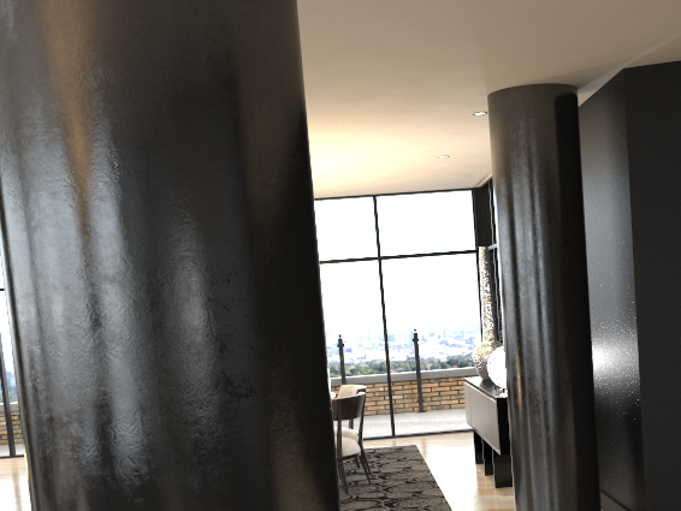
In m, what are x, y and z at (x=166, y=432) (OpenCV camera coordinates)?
(-0.46, 0.47, 2.82)

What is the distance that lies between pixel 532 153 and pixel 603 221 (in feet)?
2.32

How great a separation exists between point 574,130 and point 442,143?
2167 millimetres

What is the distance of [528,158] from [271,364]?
3.80 metres

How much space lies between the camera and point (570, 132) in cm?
647

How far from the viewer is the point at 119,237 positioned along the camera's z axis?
2.83 meters

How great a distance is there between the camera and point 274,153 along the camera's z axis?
3.04 meters

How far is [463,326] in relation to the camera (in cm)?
1201

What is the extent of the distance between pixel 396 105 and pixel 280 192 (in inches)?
153

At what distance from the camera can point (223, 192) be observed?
292cm

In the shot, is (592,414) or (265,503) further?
(592,414)

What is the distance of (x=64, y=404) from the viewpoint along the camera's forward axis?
2827 mm

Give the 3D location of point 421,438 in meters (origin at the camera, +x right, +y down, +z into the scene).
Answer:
(0.90, 2.03, 11.71)

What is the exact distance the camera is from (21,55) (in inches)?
113

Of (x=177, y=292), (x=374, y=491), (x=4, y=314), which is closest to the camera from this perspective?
(x=177, y=292)

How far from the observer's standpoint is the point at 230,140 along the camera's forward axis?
2.95 metres

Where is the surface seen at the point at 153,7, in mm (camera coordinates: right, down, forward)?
(-465, -614, 2891)

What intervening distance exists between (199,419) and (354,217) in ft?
30.5

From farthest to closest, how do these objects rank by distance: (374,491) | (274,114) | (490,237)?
(490,237) → (374,491) → (274,114)

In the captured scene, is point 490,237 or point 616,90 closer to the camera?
point 616,90

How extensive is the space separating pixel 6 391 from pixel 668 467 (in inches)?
371

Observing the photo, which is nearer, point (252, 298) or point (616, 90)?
point (252, 298)

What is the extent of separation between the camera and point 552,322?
20.8 feet
